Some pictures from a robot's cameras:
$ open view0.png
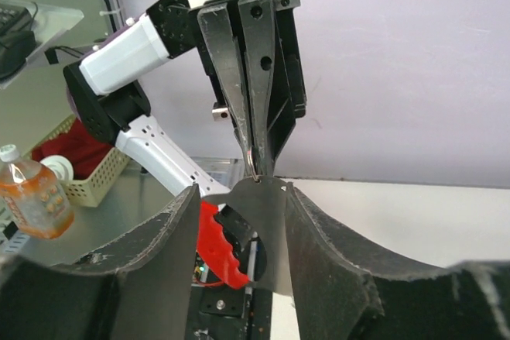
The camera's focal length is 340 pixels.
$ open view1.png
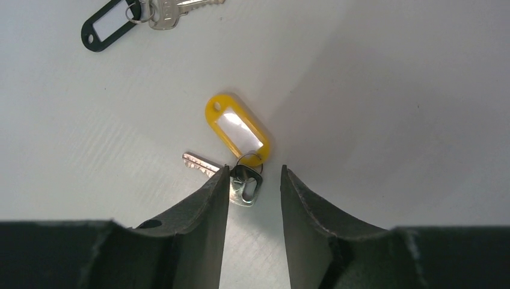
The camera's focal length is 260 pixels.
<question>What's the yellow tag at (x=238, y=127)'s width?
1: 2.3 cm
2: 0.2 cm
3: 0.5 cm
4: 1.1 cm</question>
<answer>1</answer>
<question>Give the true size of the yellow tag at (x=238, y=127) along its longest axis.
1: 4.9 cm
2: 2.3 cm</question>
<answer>1</answer>
